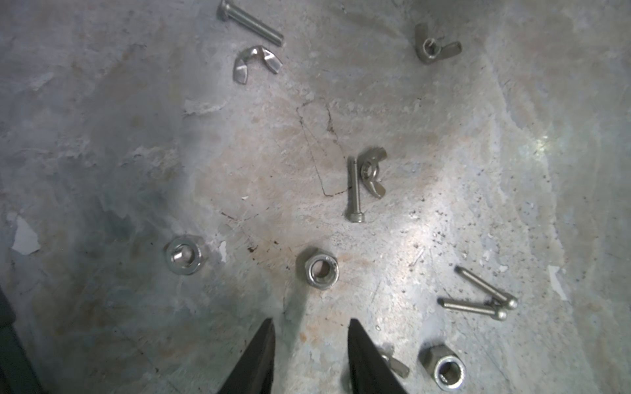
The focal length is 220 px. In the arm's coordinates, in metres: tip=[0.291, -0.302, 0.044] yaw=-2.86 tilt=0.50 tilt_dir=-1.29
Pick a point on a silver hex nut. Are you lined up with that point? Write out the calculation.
Silver hex nut: at (321, 269)
Spot straight below the gripper: (312, 289)
Error right in the image ≈ 0.006 m
Error up in the image ≈ 0.012 m
Image right, in the arm's axes = (cos(yaw), sin(yaw)) = (cos(-2.86), sin(-2.86)) = (-0.961, -0.278)
Image up, in the arm's axes = (-sin(yaw), cos(yaw)) = (0.278, -0.961)
Move = error right × image right + error up × image up = 0.006 × (-0.961, -0.278) + 0.012 × (0.278, -0.961) = (-0.002, -0.013) m
New position = tip + move = (0.291, -0.302) + (-0.002, -0.013) = (0.289, -0.315) m
Distance to move = √((-0.002)² + (-0.013)²) = 0.013 m
Lined up (within 0.02 m)? 0.013 < 0.02, so yes
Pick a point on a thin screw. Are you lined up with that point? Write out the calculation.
Thin screw: at (355, 188)
Spot straight below the gripper: (312, 289)
Error right in the image ≈ 0.026 m
Error up in the image ≈ 0.057 m
Image right, in the arm's axes = (cos(yaw), sin(yaw)) = (cos(-2.86), sin(-2.86)) = (-0.961, -0.278)
Image up, in the arm's axes = (-sin(yaw), cos(yaw)) = (0.278, -0.961)
Move = error right × image right + error up × image up = 0.026 × (-0.961, -0.278) + 0.057 × (0.278, -0.961) = (-0.009, -0.062) m
New position = tip + move = (0.291, -0.302) + (-0.009, -0.062) = (0.282, -0.364) m
Distance to move = √((-0.009)² + (-0.062)²) = 0.063 m
Lined up (within 0.02 m)? 0.063 ≥ 0.02, so no
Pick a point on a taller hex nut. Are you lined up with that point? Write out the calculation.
Taller hex nut: at (445, 370)
Spot straight below the gripper: (312, 289)
Error right in the image ≈ 0.080 m
Error up in the image ≈ -0.044 m
Image right, in the arm's axes = (cos(yaw), sin(yaw)) = (cos(-2.86), sin(-2.86)) = (-0.961, -0.278)
Image up, in the arm's axes = (-sin(yaw), cos(yaw)) = (0.278, -0.961)
Move = error right × image right + error up × image up = 0.080 × (-0.961, -0.278) + (-0.044) × (0.278, -0.961) = (-0.089, 0.020) m
New position = tip + move = (0.291, -0.302) + (-0.089, 0.020) = (0.202, -0.282) m
Distance to move = √((-0.089)² + 0.020²) = 0.091 m
Lined up (within 0.02 m)? 0.091 ≥ 0.02, so no
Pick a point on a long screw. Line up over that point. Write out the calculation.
Long screw: at (250, 24)
Spot straight below the gripper: (312, 289)
Error right in the image ≈ -0.036 m
Error up in the image ≈ 0.146 m
Image right, in the arm's axes = (cos(yaw), sin(yaw)) = (cos(-2.86), sin(-2.86)) = (-0.961, -0.278)
Image up, in the arm's axes = (-sin(yaw), cos(yaw)) = (0.278, -0.961)
Move = error right × image right + error up × image up = -0.036 × (-0.961, -0.278) + 0.146 × (0.278, -0.961) = (0.075, -0.130) m
New position = tip + move = (0.291, -0.302) + (0.075, -0.130) = (0.366, -0.432) m
Distance to move = √(0.075² + (-0.130)²) = 0.150 m
Already lined up (within 0.02 m)? 0.150 ≥ 0.02, so no
